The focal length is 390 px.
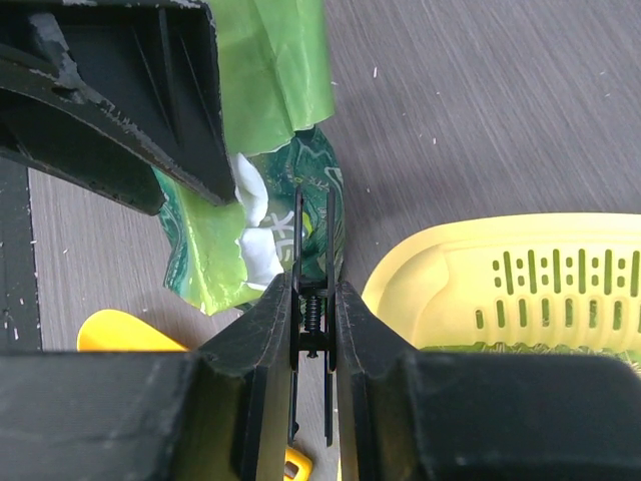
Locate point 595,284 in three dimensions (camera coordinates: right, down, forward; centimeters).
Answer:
(15.3, 2.5, 21.7)

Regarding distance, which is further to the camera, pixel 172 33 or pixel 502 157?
pixel 502 157

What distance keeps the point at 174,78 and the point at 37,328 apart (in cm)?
39.4

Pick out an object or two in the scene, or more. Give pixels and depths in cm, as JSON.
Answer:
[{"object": "black spring clip", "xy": [312, 291], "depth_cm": 13.9}]

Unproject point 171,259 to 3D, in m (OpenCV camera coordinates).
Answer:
(-0.104, 0.013, 0.271)

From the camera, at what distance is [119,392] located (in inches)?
1.28

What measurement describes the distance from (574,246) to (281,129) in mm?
174

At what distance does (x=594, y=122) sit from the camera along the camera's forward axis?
1.060 ft

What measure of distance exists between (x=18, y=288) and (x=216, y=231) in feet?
1.287

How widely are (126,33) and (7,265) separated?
1.424 feet

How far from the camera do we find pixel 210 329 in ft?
1.207

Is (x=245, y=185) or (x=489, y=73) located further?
(x=489, y=73)

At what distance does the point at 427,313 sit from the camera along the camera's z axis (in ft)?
0.739

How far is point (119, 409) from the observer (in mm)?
32

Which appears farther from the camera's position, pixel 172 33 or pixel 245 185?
pixel 245 185

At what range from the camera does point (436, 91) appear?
1.192 ft

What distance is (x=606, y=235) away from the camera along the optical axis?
0.219 metres

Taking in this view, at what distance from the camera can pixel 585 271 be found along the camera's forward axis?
0.713ft
